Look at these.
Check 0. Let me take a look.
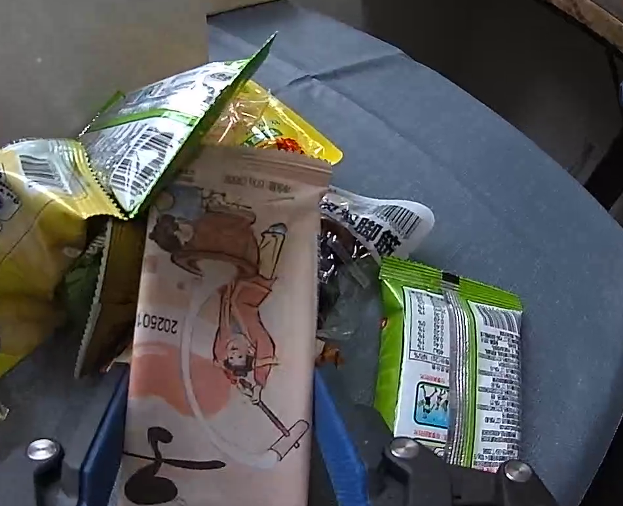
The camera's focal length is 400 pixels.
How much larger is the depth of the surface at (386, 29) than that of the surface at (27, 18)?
63.7 centimetres

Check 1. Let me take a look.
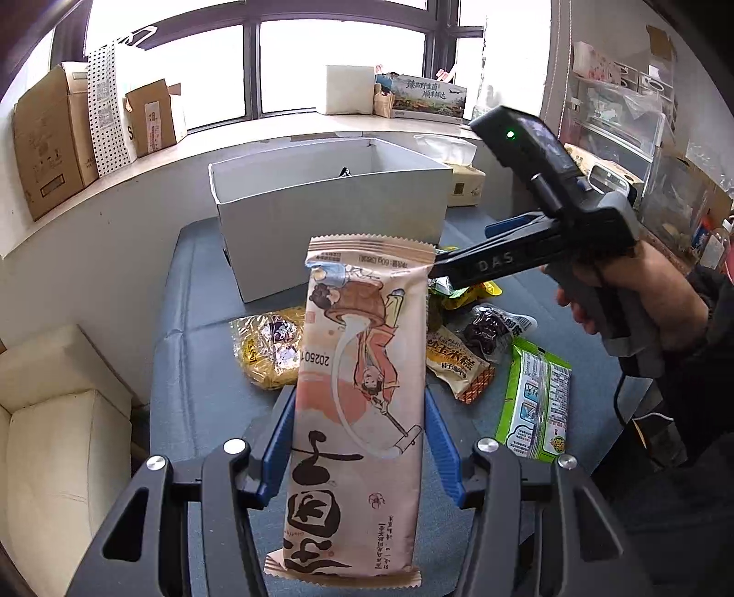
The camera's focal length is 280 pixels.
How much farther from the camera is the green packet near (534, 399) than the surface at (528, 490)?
14.7 centimetres

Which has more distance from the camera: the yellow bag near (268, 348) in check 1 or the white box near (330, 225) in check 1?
the white box

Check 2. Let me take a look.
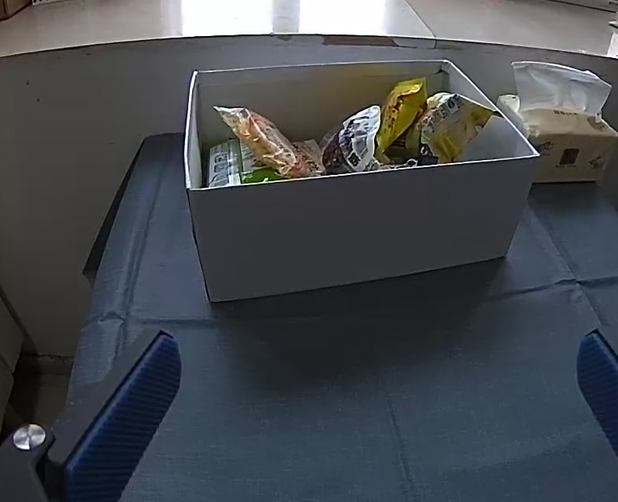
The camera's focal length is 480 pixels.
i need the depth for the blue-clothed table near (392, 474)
30.3 centimetres

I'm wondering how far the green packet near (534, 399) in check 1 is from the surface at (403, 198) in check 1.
25.8 centimetres

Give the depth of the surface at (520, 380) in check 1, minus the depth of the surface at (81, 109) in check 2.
-35.1 centimetres

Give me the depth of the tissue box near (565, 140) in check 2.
49.0 centimetres

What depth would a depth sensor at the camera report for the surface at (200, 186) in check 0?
12.7 centimetres

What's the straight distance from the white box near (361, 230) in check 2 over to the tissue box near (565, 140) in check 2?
29.6 centimetres

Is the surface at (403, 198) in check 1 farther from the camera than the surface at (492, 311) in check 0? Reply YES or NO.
YES

